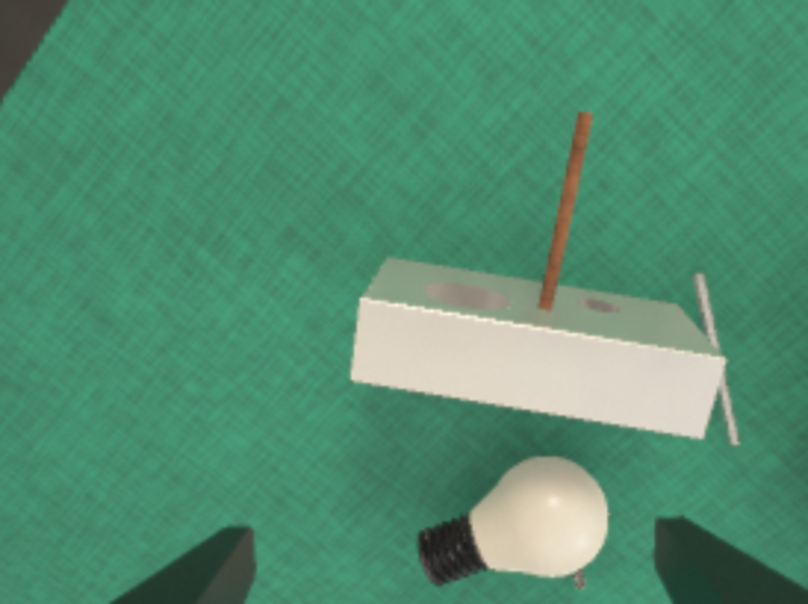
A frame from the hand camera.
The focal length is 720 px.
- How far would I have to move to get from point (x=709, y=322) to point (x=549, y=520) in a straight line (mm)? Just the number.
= 103
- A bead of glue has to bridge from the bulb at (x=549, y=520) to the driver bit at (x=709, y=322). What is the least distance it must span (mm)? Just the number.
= 60
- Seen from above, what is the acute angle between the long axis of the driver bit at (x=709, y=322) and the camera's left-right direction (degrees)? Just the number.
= 72
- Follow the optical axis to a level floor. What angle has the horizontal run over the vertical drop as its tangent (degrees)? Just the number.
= 17
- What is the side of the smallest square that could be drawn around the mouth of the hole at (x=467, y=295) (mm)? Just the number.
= 32
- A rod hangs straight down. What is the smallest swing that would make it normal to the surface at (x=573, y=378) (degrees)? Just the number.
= 0
